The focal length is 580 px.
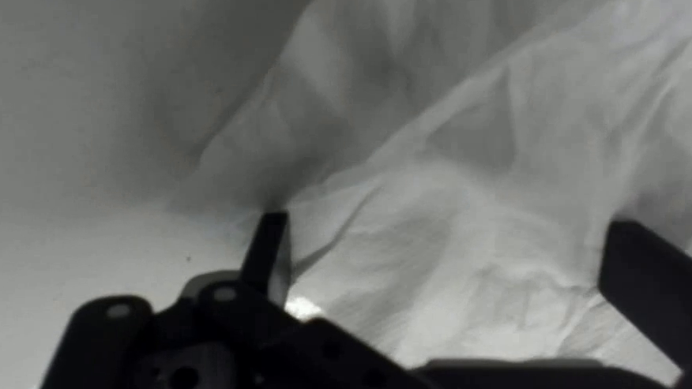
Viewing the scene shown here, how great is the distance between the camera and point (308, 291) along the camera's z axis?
0.538ft

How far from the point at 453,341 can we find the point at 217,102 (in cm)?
9.7

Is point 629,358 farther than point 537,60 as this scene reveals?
Yes

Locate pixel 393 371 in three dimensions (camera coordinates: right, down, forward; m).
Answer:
(0.007, 0.026, 0.087)

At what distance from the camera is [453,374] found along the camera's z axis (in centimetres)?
9.5

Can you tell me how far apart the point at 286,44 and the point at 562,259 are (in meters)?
0.095

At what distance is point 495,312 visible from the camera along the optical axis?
171 millimetres

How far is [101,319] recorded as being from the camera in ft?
0.340

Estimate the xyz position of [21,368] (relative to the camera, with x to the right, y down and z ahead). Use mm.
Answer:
(-98, 52, 175)

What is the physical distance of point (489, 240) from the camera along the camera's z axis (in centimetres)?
16.1

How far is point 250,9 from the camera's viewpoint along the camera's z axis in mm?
137

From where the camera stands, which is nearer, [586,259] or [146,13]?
[146,13]

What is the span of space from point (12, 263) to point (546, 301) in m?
0.152

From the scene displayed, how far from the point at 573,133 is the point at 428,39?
0.044 metres

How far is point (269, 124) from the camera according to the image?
0.477 feet

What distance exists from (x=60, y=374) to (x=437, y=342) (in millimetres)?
110

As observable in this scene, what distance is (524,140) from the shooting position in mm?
147

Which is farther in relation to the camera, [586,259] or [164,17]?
[586,259]

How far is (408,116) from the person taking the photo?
145 millimetres

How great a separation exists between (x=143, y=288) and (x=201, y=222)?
2.8cm

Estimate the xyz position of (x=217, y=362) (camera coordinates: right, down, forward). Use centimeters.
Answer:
(-2.5, 3.3, 11.5)
